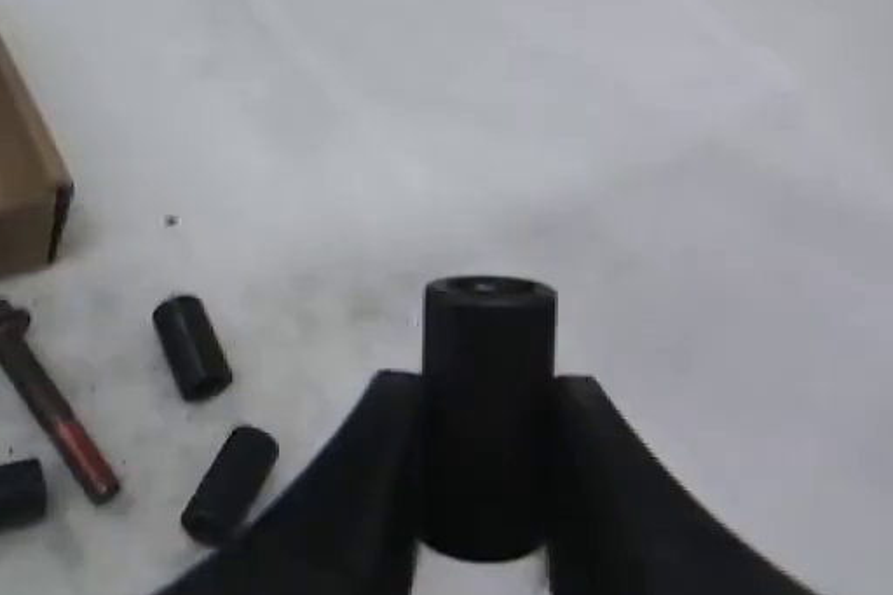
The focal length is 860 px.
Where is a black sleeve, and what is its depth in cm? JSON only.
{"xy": [490, 349], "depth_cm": 10.3}
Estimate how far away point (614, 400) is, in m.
0.376
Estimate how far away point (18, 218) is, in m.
0.283
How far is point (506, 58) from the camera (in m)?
0.530
